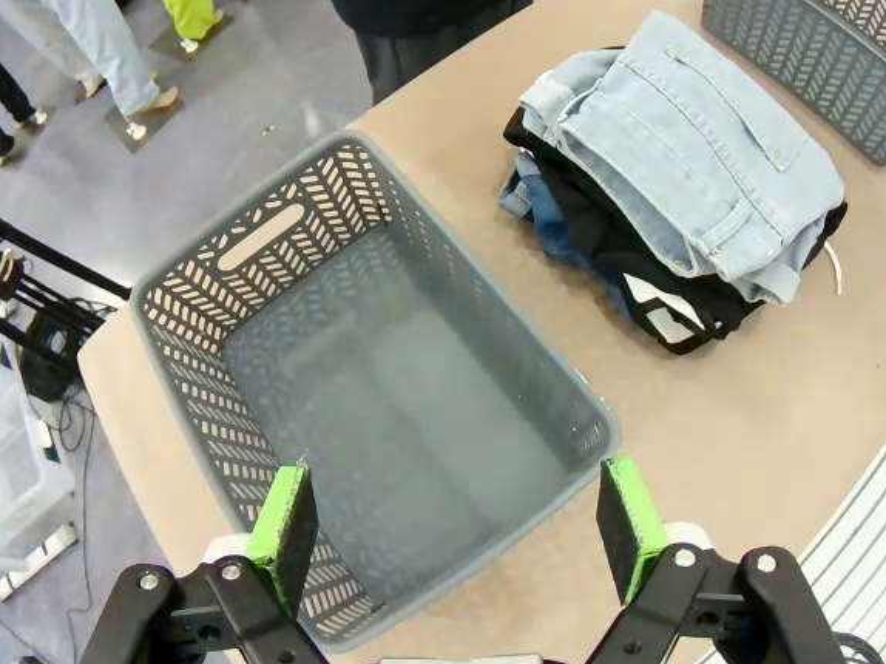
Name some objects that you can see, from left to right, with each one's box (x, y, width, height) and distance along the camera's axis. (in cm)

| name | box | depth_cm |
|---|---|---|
| gray plastic basket | [133, 134, 484, 518] | 48.5 |
| blue denim shorts | [520, 11, 324, 292] | 35.7 |

